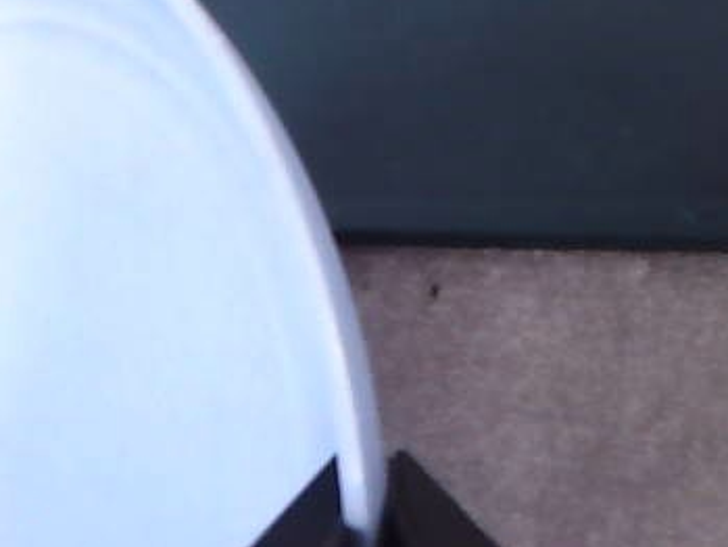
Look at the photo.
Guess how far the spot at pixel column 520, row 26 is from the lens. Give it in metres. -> approx. 0.300 m
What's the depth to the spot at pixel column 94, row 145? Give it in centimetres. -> approx. 15.7 cm
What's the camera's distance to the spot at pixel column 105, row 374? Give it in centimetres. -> approx. 16.1 cm
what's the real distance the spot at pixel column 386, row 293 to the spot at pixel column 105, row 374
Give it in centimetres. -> approx. 14.1 cm
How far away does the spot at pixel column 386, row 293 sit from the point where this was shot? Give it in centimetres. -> approx. 29.2 cm
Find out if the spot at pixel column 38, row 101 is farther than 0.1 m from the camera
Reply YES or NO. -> YES
